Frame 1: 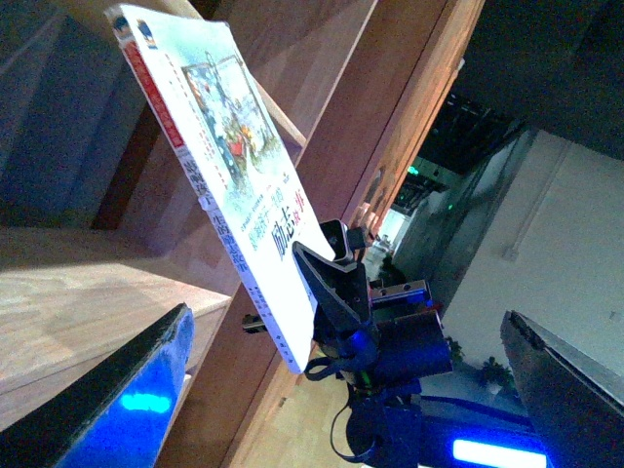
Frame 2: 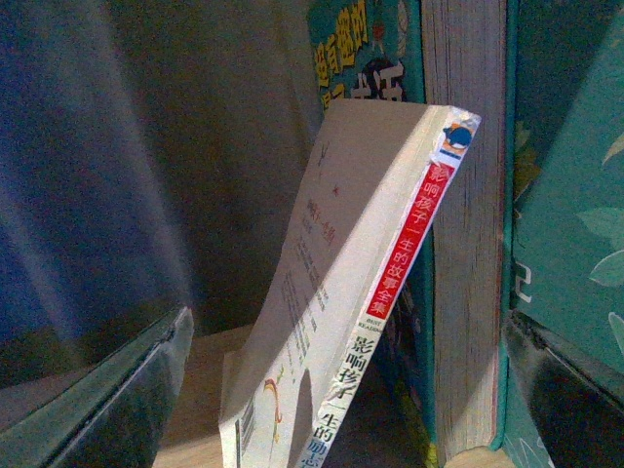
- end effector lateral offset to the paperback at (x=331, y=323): Left 2 millimetres.
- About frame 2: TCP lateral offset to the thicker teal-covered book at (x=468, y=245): Right 56 millimetres.
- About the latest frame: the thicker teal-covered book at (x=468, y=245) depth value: 159 millimetres.
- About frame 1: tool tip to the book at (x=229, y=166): 138 millimetres.
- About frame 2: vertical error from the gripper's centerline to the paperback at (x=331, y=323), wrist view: Down 19 millimetres.
